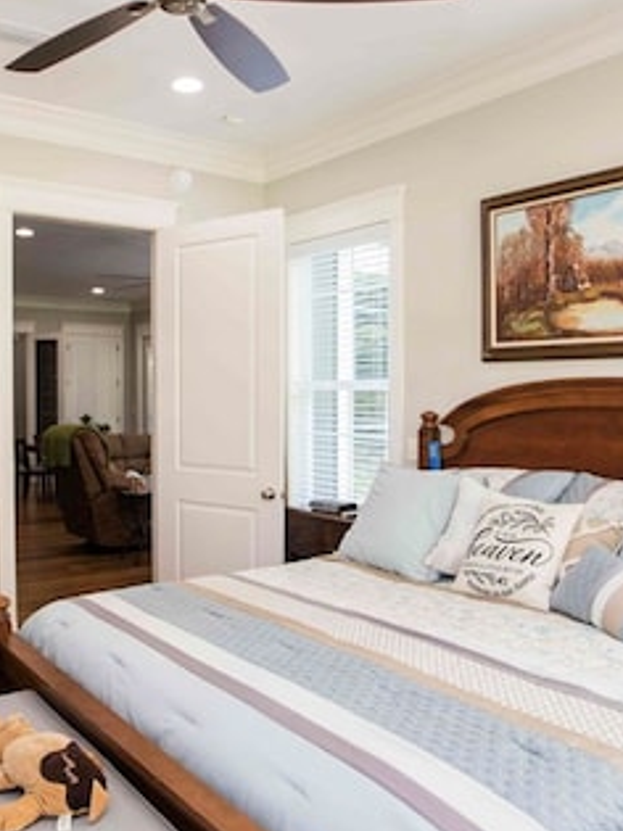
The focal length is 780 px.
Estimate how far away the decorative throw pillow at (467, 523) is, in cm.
289.5
